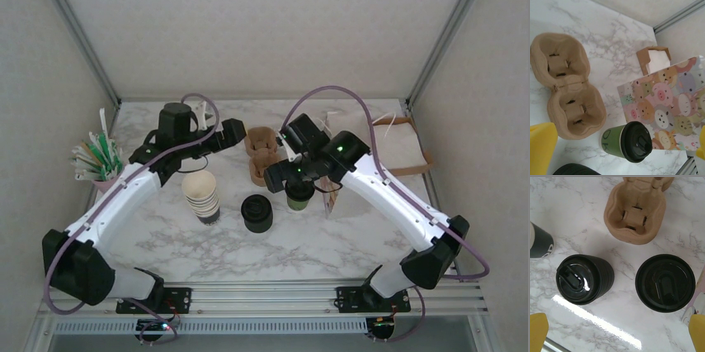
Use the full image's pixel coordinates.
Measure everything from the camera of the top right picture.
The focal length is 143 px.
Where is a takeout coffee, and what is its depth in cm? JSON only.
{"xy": [627, 141], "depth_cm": 29.7}
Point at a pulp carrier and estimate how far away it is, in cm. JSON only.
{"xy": [565, 85], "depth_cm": 27.1}
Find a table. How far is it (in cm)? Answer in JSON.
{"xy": [616, 44], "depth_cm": 52.9}
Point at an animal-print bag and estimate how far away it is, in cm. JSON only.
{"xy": [675, 105], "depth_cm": 33.7}
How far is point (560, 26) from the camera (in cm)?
38.1
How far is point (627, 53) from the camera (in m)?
0.557
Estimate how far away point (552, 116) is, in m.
0.257
